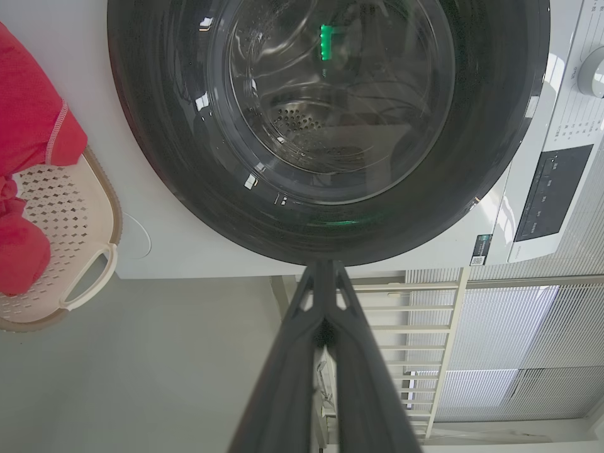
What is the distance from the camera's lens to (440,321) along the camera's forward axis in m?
1.689

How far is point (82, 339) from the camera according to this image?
0.555 meters

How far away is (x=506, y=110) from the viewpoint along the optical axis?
325mm

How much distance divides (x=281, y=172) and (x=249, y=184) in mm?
52

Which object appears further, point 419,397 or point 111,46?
point 419,397

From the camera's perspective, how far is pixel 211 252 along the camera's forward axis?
511mm

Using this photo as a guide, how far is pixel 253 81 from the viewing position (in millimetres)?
409

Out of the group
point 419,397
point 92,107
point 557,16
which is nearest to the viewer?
point 557,16

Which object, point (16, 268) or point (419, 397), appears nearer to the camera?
point (16, 268)

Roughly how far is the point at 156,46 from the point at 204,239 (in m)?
0.266

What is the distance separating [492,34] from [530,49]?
4.1 cm

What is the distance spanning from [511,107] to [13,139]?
56.0 centimetres

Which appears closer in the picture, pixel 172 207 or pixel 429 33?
pixel 429 33

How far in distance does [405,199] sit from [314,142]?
0.156 meters

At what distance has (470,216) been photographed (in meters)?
0.425

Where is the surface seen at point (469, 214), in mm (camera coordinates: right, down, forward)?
(241, -17, 424)

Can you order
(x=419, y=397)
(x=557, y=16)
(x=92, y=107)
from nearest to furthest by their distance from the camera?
(x=557, y=16), (x=92, y=107), (x=419, y=397)

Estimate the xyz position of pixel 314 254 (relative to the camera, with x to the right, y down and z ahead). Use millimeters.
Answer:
(20, 44, 471)

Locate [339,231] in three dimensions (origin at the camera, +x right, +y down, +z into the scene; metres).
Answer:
(0.059, 0.009, 0.476)

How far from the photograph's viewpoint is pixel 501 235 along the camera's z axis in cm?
42.3

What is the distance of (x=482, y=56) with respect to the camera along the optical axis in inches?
12.39

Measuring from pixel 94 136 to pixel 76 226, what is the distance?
13.3 cm

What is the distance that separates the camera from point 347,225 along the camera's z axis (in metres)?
0.474
